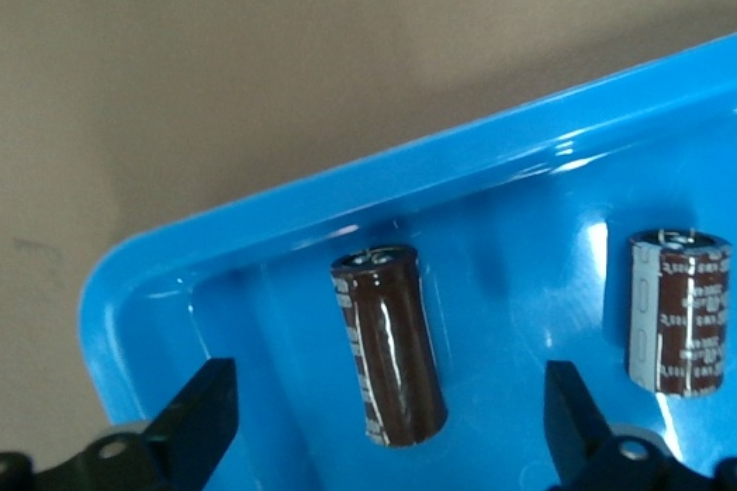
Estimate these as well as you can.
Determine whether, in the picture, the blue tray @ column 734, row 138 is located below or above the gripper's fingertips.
above
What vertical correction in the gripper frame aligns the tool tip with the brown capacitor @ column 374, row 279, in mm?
up: 34 mm
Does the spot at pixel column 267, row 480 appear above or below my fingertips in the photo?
below
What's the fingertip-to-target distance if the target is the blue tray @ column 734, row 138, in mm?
136 mm
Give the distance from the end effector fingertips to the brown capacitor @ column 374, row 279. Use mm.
34 mm
